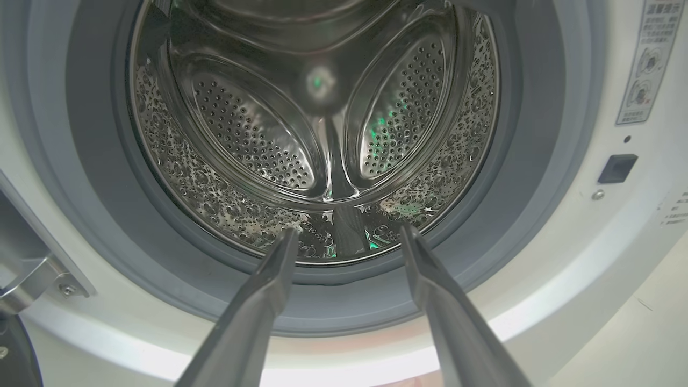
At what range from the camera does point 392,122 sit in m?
0.491

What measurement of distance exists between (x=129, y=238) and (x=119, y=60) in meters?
0.127

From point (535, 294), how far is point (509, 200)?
106mm

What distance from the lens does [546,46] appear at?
14.3cm

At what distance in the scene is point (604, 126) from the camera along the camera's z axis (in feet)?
0.532

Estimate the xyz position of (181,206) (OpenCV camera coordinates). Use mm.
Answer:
(-162, 3, 255)

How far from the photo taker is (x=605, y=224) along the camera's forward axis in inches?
8.02

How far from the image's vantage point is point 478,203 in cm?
25.3

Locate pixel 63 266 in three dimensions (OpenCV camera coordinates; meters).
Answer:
(-0.197, 0.044, 0.171)

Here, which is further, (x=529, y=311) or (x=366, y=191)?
(x=366, y=191)

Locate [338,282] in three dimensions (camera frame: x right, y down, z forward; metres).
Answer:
(-0.007, 0.083, 0.274)

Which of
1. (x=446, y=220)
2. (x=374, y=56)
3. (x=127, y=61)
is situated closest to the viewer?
(x=127, y=61)

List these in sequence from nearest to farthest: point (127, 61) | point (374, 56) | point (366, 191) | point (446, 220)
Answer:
1. point (127, 61)
2. point (446, 220)
3. point (374, 56)
4. point (366, 191)

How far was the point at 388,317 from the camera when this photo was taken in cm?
25.4

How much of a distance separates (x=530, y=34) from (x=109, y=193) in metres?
0.284

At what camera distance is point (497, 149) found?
228 mm

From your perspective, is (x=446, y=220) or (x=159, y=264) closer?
(x=159, y=264)

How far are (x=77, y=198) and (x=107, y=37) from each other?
10.2cm

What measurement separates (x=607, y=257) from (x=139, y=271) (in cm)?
38.1

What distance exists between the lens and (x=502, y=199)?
0.219 metres

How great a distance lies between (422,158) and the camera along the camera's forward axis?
20.73 inches

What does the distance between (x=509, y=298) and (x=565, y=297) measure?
2.25 inches
